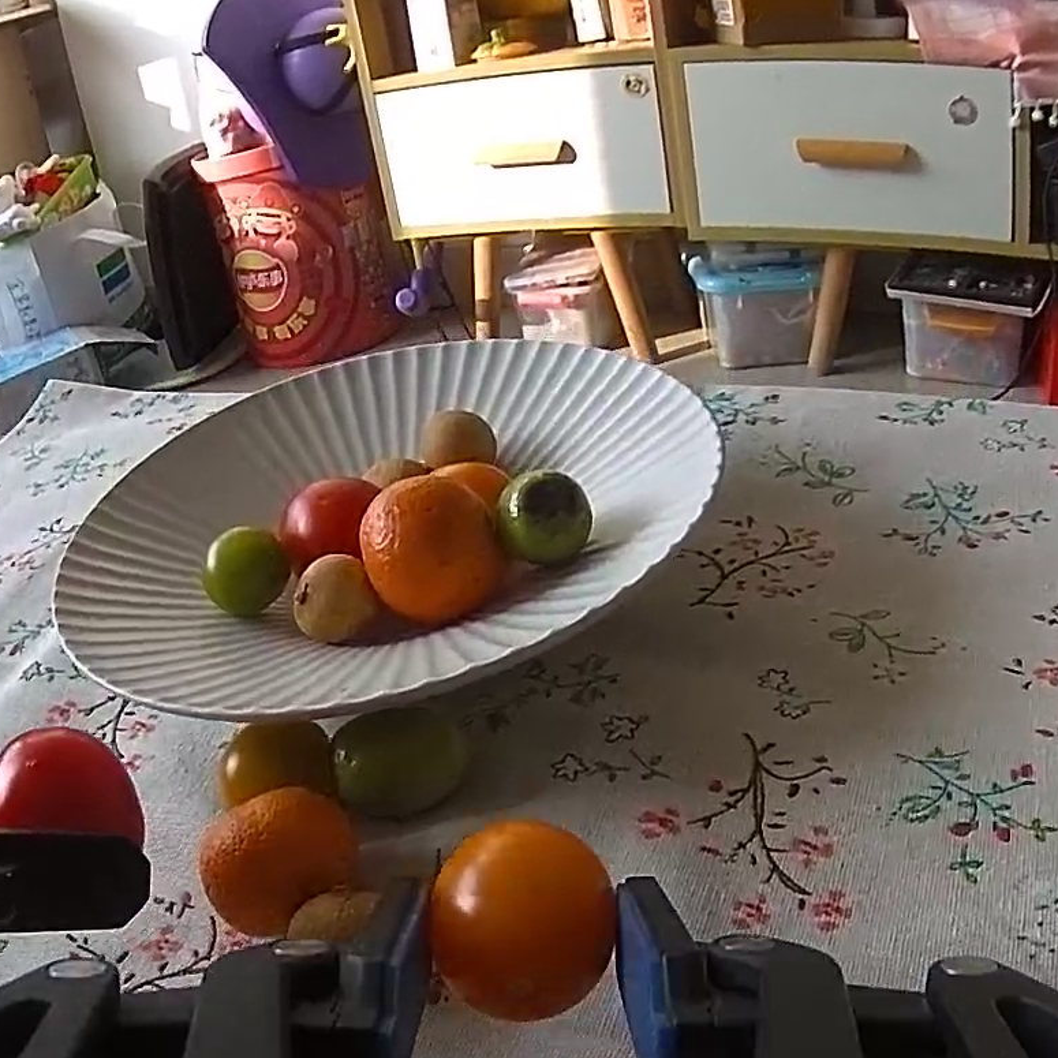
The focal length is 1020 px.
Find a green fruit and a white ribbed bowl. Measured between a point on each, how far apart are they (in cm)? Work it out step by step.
Green fruit: pixel (403, 763), depth ≈ 24.3 cm
White ribbed bowl: pixel (615, 425), depth ≈ 32.9 cm
Gap in the image plane ≈ 11.9 cm
Depth gap = 32.9 - 24.3 = 8.6 cm
Straight-line distance = √(gap in the image plane² + depth gap²) = √(11.9² + 8.6²) = 14.7 cm
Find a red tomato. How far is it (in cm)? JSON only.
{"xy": [62, 782], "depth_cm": 18.0}
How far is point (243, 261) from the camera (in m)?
1.360
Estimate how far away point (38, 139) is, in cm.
159.7
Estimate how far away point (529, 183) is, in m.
1.117
